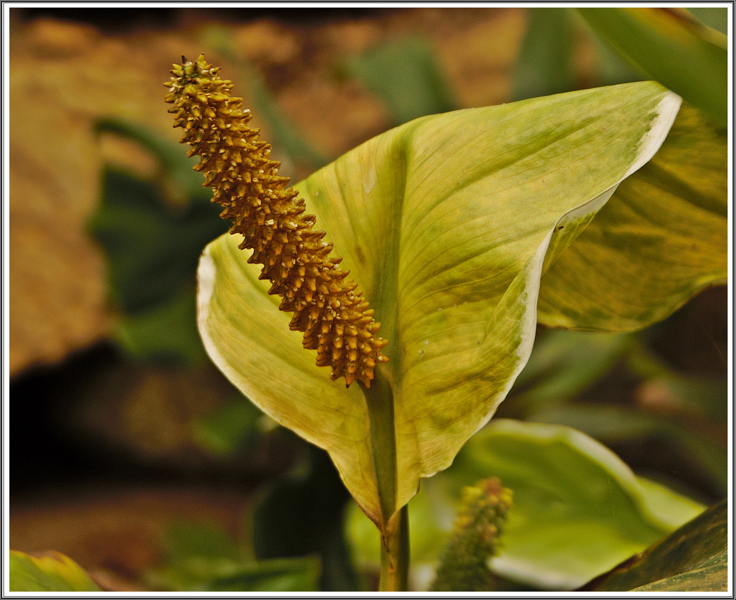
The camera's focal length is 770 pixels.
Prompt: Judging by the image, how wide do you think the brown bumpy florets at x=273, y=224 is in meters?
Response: ~0.014 metres

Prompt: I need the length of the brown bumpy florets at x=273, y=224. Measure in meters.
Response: ~0.071 metres

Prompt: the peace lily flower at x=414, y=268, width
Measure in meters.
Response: ~0.090 metres

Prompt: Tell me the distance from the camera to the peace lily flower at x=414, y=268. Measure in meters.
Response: ~0.156 metres

